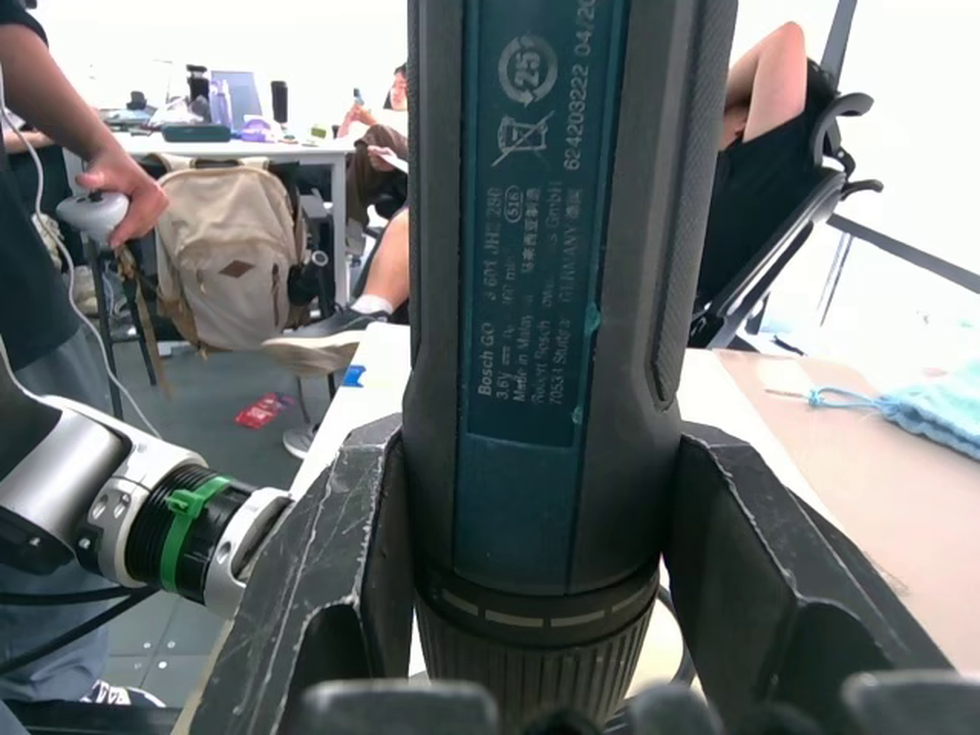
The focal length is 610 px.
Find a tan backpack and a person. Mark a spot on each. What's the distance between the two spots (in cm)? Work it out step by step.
Tan backpack: at (231, 254), depth ~ 119.6 cm
Person: at (135, 187), depth ~ 70.4 cm
Offset across the image ~ 10.1 cm
Depth offset = 119.6 - 70.4 = 49.2 cm
Distance = sqrt(offset across the image**2 + depth offset**2) = sqrt(10.1**2 + 49.2**2) = 50.2 cm
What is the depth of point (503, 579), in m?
0.078
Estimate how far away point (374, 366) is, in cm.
58.6
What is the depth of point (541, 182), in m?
0.061
